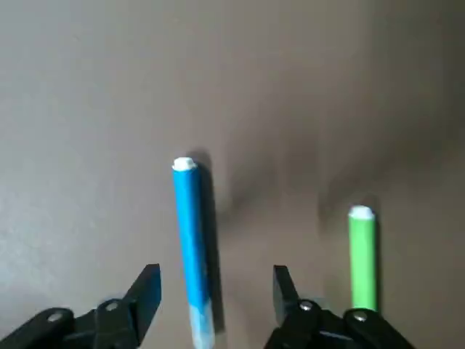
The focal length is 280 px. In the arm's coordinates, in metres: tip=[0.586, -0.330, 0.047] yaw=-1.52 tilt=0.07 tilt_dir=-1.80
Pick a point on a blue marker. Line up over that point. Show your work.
Blue marker: at (190, 232)
Where the gripper would land: (217, 248)
Error right in the picture ≈ -0.016 m
Error up in the picture ≈ 0.015 m
Picture right, in the arm's axes = (cos(yaw), sin(yaw)) = (cos(-1.52), sin(-1.52)) = (0.051, -0.999)
Picture up, in the arm's axes = (-sin(yaw), cos(yaw)) = (0.999, 0.051)
Move = error right × picture right + error up × picture up = -0.016 × (0.051, -0.999) + 0.015 × (0.999, 0.051) = (0.014, 0.017) m
Goal = tip + move = (0.586, -0.330) + (0.014, 0.017) = (0.600, -0.313) m
Distance to move = √(0.014² + 0.017²) = 0.022 m
Lined up before the move (within 0.02 m)? 0.022 ≥ 0.02, so no
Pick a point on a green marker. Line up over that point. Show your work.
Green marker: at (362, 262)
Where the gripper would land: (217, 248)
Error right in the picture ≈ 0.100 m
Error up in the picture ≈ -0.010 m
Picture right, in the arm's axes = (cos(yaw), sin(yaw)) = (cos(-1.52), sin(-1.52)) = (0.051, -0.999)
Picture up, in the arm's axes = (-sin(yaw), cos(yaw)) = (0.999, 0.051)
Move = error right × picture right + error up × picture up = 0.100 × (0.051, -0.999) + (-0.010) × (0.999, 0.051) = (-0.005, -0.100) m
Goal = tip + move = (0.586, -0.330) + (-0.005, -0.100) = (0.581, -0.430) m
Distance to move = √((-0.005)² + (-0.100)²) = 0.100 m
Lined up before the move (within 0.02 m)? 0.100 ≥ 0.02, so no
